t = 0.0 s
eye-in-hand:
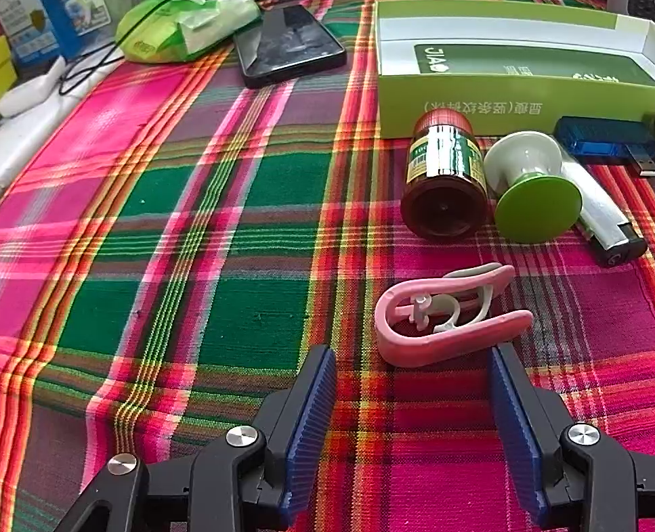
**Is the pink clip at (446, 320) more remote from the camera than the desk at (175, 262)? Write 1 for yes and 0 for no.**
0

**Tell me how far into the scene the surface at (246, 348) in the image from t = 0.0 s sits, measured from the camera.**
Measured from the camera, the surface at (246, 348) in the image from t = 0.0 s is 0.138 metres away.

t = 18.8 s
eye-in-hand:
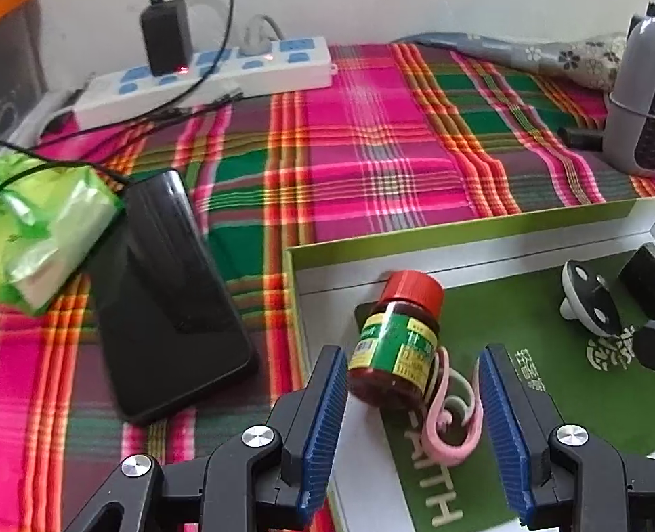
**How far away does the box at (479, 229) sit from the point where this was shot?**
The distance between the lens and the box at (479, 229) is 0.191 metres.

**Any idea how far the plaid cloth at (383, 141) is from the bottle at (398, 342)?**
The distance from the plaid cloth at (383, 141) to the bottle at (398, 342) is 0.185 metres.

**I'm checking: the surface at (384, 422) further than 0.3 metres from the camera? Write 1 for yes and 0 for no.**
0

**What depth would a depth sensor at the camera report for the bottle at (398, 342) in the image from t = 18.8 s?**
From where the picture was taken, the bottle at (398, 342) in the image from t = 18.8 s is about 0.154 metres away.

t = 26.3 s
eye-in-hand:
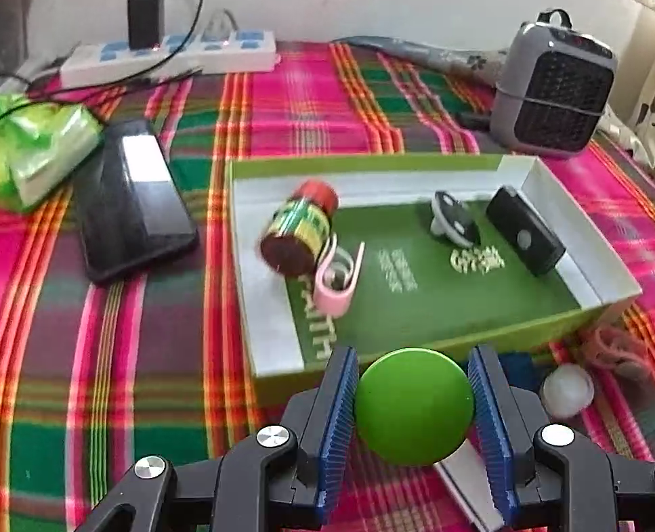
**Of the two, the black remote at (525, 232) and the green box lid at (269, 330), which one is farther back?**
Of the two, the black remote at (525, 232) and the green box lid at (269, 330), the farther is the black remote.

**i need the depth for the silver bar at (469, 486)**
The silver bar at (469, 486) appears at a camera distance of 0.158 metres.

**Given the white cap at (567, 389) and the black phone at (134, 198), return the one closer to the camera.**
Comparing the white cap at (567, 389) with the black phone at (134, 198), the nearer to the camera is the white cap.

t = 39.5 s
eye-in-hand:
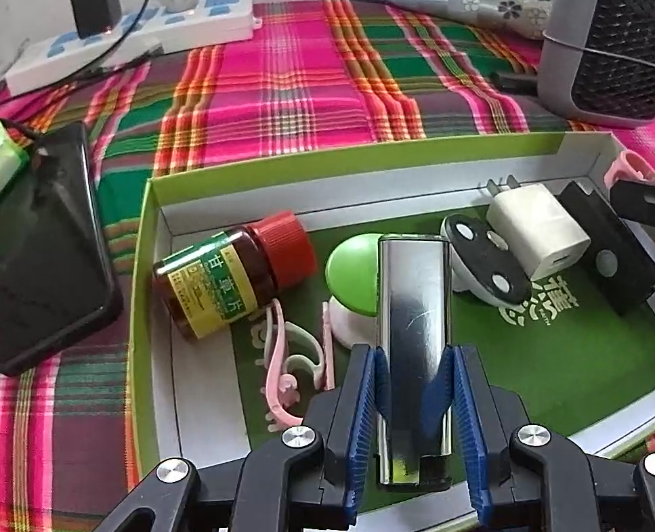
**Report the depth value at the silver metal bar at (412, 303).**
The silver metal bar at (412, 303) appears at a camera distance of 0.108 metres.

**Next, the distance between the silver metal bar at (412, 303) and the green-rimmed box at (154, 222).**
Between the silver metal bar at (412, 303) and the green-rimmed box at (154, 222), the distance is 0.110 metres.

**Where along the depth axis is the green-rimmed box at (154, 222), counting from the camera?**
The distance between the lens and the green-rimmed box at (154, 222) is 0.159 metres.

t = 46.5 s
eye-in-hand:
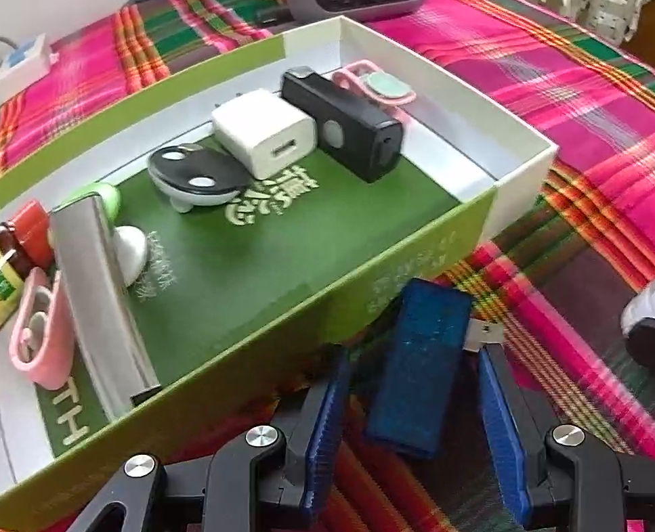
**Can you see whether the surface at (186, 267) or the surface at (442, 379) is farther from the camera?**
Looking at the surface at (186, 267) and the surface at (442, 379), the one further back is the surface at (186, 267).

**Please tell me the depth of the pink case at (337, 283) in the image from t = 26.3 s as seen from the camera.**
The z-distance from the camera to the pink case at (337, 283) in the image from t = 26.3 s is 0.219 metres.

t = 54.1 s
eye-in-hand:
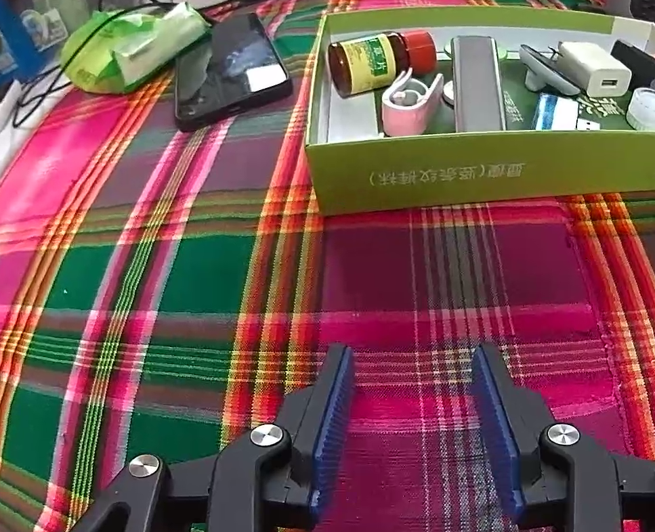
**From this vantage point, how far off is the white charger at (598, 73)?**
The white charger at (598, 73) appears at a camera distance of 0.179 metres.

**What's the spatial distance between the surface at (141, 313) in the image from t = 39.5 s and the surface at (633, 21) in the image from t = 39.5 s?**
In the real scene, the surface at (141, 313) in the image from t = 39.5 s and the surface at (633, 21) in the image from t = 39.5 s are separated by 0.304 metres, point to point.

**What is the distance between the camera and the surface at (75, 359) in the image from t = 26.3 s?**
The range from the camera to the surface at (75, 359) in the image from t = 26.3 s is 0.189 metres.

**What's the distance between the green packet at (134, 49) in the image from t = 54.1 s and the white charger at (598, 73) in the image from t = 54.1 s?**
A string stretched from the green packet at (134, 49) in the image from t = 54.1 s to the white charger at (598, 73) in the image from t = 54.1 s would measure 0.308 metres.

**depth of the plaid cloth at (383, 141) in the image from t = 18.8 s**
The camera depth at the plaid cloth at (383, 141) in the image from t = 18.8 s is 0.293 metres.

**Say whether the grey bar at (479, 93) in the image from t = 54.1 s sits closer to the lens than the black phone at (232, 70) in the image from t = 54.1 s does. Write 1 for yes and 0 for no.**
1

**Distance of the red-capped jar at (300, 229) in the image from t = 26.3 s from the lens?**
The camera sees the red-capped jar at (300, 229) in the image from t = 26.3 s at a depth of 0.219 metres.

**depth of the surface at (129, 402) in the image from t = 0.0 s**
In camera coordinates, the surface at (129, 402) in the image from t = 0.0 s has a depth of 0.129 metres.

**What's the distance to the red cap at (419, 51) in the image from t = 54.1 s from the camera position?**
In camera coordinates, the red cap at (419, 51) in the image from t = 54.1 s has a depth of 0.199 metres.

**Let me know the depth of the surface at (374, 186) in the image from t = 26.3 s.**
The surface at (374, 186) in the image from t = 26.3 s appears at a camera distance of 0.285 metres.

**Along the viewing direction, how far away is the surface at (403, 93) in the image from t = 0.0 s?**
The surface at (403, 93) in the image from t = 0.0 s appears at a camera distance of 0.176 metres.

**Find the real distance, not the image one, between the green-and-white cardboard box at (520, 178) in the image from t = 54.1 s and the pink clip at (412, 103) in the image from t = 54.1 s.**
Going straight from the green-and-white cardboard box at (520, 178) in the image from t = 54.1 s to the pink clip at (412, 103) in the image from t = 54.1 s covers 0.070 metres.

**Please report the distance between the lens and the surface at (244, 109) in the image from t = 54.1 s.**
The z-distance from the camera to the surface at (244, 109) in the image from t = 54.1 s is 0.230 metres.

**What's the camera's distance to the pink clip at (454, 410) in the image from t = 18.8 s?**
The pink clip at (454, 410) in the image from t = 18.8 s is at a depth of 0.152 metres.

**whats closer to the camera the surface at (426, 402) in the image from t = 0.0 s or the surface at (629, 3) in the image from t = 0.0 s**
The surface at (426, 402) in the image from t = 0.0 s and the surface at (629, 3) in the image from t = 0.0 s differ in depth, and the closer of them is the surface at (426, 402) in the image from t = 0.0 s.

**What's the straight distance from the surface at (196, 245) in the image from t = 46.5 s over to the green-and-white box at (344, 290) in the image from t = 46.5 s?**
The direct distance between the surface at (196, 245) in the image from t = 46.5 s and the green-and-white box at (344, 290) in the image from t = 46.5 s works out to 0.079 metres.

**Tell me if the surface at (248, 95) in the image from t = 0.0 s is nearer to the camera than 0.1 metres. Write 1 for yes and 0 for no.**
0

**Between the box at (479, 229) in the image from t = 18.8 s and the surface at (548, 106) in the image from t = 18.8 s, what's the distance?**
A straight line from the box at (479, 229) in the image from t = 18.8 s to the surface at (548, 106) in the image from t = 18.8 s would be 0.230 metres long.

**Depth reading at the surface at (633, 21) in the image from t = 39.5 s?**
From the look of it, the surface at (633, 21) in the image from t = 39.5 s is 0.175 metres from the camera.

